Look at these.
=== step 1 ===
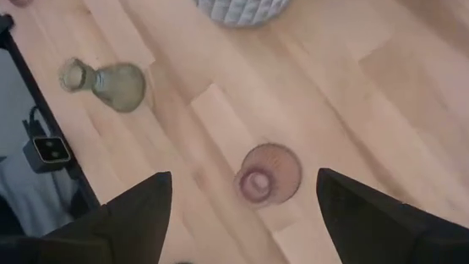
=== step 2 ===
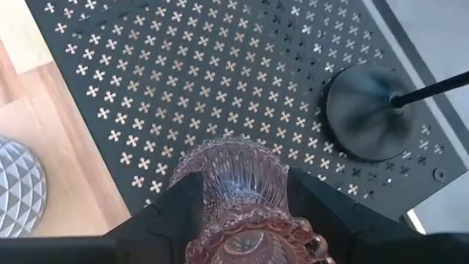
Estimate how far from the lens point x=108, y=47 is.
Depth: 17.5 cm.

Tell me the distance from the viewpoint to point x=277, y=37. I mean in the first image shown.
It's 31.9 cm away.

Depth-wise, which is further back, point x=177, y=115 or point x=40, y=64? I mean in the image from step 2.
I think point x=40, y=64.

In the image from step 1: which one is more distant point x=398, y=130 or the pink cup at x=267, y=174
I think point x=398, y=130.

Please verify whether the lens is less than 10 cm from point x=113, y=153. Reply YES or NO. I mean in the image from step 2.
NO

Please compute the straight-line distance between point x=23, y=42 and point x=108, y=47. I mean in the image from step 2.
Roughly 20.2 cm.

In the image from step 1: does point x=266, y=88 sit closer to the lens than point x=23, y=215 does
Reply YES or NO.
YES

